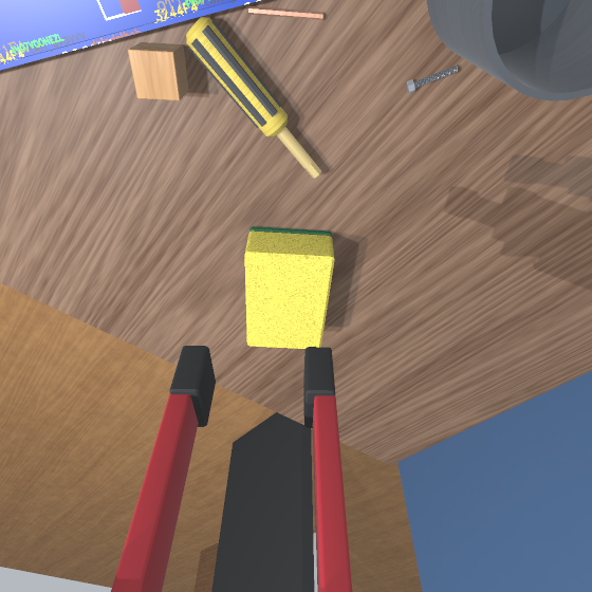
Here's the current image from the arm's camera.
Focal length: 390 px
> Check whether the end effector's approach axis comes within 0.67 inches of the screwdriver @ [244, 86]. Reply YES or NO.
NO
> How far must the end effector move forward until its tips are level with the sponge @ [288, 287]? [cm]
around 16.1 centimeters
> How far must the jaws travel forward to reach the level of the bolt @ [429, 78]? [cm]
around 19.4 centimeters
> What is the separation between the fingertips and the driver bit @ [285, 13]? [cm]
around 20.6 centimeters
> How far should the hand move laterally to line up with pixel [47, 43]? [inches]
5.3 inches to the left
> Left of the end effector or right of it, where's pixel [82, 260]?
left
